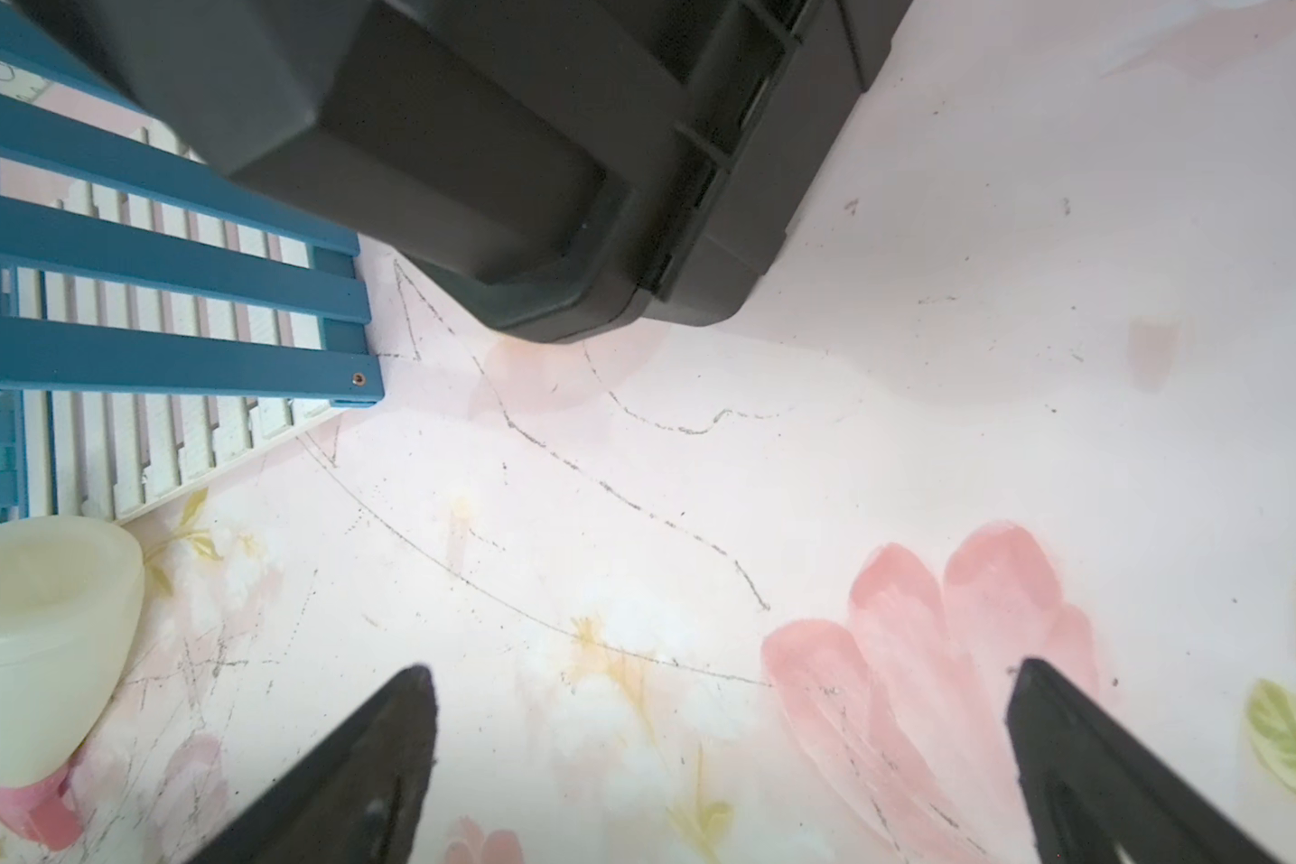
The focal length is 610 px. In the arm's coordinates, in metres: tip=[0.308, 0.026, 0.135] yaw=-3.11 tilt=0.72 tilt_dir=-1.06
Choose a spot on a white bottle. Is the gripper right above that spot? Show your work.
White bottle: at (22, 604)
Spot straight below the gripper: (852, 569)
Gap right in the image ~ -0.383 m
Gap up in the image ~ -0.034 m
Image right, in the arm's axes = (cos(yaw), sin(yaw)) = (cos(-3.11), sin(-3.11)) = (-1.000, -0.032)
Image up, in the arm's axes = (-sin(yaw), cos(yaw)) = (0.032, -1.000)
Move = gap right * image right + gap up * image up = -0.383 * (-1.000, -0.032) + (-0.034) * (0.032, -1.000) = (0.382, 0.046) m
Target = tip + move = (0.308, 0.026) + (0.382, 0.046) = (0.690, 0.072) m
Length of the move = sqrt(0.382**2 + 0.046**2) = 0.385 m
Lined up (within 0.02 m)? 0.385 >= 0.02, so no
